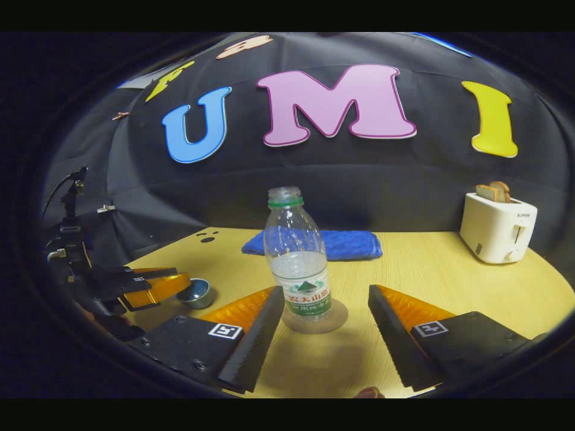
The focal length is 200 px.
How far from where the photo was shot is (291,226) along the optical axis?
17.9 cm

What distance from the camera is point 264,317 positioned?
97 mm

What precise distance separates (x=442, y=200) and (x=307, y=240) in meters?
0.48

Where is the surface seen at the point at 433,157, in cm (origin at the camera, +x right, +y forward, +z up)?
(36.2, 38.6, 18.5)

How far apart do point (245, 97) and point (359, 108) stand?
0.32 m

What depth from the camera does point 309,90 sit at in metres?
0.41

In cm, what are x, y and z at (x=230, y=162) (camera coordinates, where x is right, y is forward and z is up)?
(-18.2, 58.3, 18.9)

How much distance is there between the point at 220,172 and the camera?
24.02 inches

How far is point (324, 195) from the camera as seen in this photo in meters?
0.54

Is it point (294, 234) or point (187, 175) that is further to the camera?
point (187, 175)

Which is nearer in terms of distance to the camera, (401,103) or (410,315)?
(410,315)

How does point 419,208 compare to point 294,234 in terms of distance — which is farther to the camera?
point 419,208

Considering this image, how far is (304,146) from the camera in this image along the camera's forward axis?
0.49 m

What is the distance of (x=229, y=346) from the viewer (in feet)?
0.20

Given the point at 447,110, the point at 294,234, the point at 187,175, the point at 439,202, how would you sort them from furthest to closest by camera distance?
1. the point at 187,175
2. the point at 439,202
3. the point at 447,110
4. the point at 294,234

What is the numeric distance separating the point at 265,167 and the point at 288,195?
40.9cm

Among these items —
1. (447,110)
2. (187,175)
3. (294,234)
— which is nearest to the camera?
(294,234)

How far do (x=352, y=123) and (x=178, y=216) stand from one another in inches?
28.77

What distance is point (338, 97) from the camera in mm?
403

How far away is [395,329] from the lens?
73 mm

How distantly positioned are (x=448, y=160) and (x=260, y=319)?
56.3 cm

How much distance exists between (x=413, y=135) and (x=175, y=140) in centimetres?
76.1

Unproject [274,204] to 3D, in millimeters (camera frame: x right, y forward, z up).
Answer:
(-12, 182, 12)
